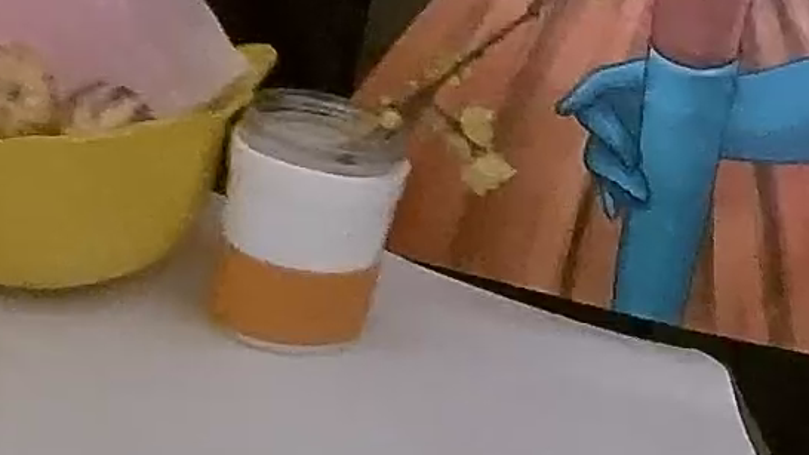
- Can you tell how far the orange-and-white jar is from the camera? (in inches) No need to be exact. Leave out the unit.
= 18
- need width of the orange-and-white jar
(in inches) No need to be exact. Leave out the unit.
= 3
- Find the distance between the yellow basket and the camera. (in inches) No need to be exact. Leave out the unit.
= 17
